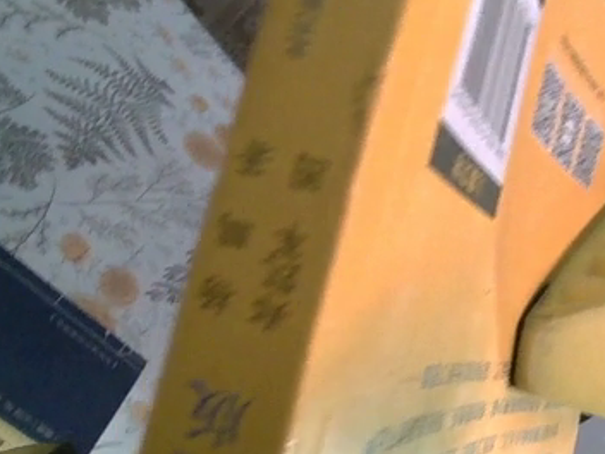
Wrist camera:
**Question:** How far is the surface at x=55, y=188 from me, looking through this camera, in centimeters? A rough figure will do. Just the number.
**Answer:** 49

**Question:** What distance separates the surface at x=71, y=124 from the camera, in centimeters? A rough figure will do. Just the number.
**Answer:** 53

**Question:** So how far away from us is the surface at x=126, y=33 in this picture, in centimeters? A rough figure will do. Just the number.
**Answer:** 63

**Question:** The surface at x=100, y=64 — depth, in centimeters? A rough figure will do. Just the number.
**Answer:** 58

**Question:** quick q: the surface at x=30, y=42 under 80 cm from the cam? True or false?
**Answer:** True.

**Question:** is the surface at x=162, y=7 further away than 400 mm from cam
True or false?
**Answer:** True.

